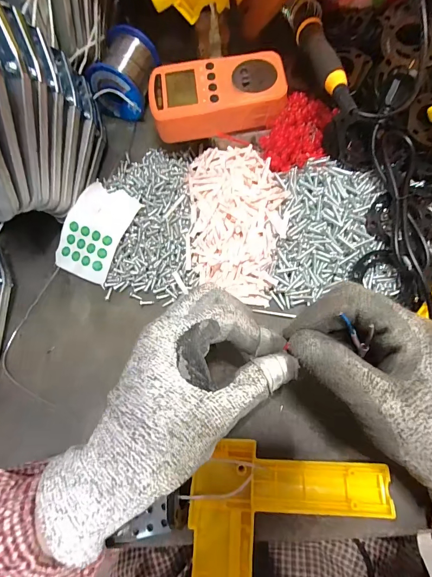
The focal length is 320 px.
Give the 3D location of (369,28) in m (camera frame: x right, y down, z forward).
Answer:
(0.158, -0.265, 0.334)

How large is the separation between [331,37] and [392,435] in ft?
1.271

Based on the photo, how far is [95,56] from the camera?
1.152ft

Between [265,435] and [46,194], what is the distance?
0.284 metres

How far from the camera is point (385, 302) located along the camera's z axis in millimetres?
174

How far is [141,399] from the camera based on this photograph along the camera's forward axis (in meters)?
0.155

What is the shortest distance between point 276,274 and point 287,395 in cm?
10.9

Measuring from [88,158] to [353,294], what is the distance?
29.0cm

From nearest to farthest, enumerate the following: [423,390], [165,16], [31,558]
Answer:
[31,558]
[423,390]
[165,16]

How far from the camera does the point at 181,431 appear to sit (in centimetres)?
15.2

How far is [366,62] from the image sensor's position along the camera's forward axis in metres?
0.316

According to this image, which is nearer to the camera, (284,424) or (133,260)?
(284,424)

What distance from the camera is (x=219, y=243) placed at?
29.9 centimetres

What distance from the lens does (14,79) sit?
0.745 feet

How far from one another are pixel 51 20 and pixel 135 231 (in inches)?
7.65

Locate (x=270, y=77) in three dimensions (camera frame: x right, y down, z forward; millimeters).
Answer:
(50, -195, 303)

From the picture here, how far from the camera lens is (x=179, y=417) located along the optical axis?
0.154m

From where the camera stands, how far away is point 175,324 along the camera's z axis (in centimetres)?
17.0

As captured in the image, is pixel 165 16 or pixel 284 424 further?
pixel 165 16

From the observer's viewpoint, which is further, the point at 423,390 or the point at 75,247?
the point at 75,247

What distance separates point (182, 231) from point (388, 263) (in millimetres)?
192

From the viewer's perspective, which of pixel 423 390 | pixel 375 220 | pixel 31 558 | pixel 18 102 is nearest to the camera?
pixel 31 558

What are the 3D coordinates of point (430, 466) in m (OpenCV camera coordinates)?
(0.120, 0.100, 0.173)
